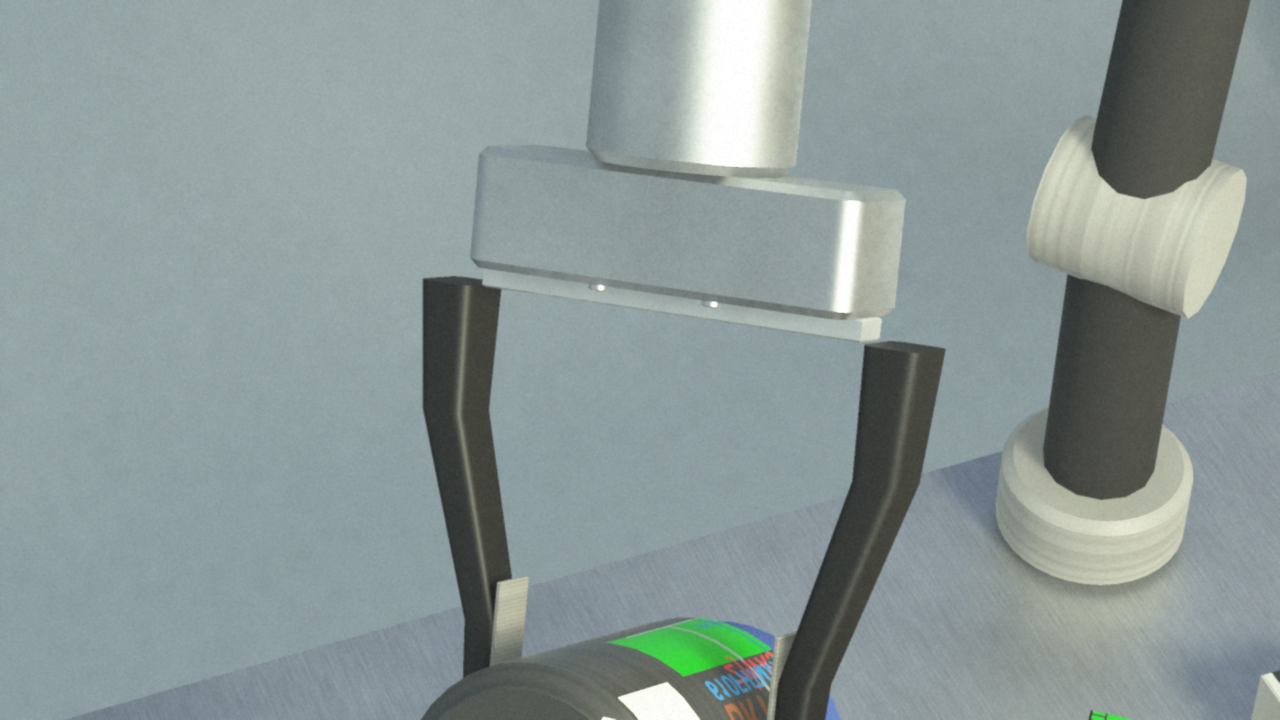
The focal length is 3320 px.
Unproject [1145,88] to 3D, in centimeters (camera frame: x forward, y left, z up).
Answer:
(114.7, -17.5, 9.4)

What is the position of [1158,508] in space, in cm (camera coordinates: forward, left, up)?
(126.2, -19.7, -5.6)

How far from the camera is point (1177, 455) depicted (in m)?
1.283

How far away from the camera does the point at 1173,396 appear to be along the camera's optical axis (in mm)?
2421

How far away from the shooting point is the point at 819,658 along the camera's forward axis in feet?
2.835

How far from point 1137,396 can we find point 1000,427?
116.9cm

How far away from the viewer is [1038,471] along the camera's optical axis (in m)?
1.276

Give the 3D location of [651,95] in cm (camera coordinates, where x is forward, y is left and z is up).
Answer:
(85.5, -0.3, 6.8)

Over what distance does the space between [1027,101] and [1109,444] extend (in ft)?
4.756

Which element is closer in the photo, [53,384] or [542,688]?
[542,688]

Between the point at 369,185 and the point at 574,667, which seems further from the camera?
the point at 369,185

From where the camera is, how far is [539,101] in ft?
8.722

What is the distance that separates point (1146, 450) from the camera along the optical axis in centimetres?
125.5

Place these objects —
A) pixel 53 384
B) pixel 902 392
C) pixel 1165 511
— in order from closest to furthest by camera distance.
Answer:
pixel 902 392 < pixel 1165 511 < pixel 53 384

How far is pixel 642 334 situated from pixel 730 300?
5.254 ft

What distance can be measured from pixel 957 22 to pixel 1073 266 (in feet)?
5.168

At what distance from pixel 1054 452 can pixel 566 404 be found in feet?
3.805

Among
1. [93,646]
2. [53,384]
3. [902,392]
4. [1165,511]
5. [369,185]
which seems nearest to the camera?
[902,392]

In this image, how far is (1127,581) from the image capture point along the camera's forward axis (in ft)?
4.188

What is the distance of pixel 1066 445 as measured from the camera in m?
1.255

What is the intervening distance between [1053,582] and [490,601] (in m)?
0.420

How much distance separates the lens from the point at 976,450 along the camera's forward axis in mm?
2378

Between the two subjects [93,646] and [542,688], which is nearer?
[542,688]
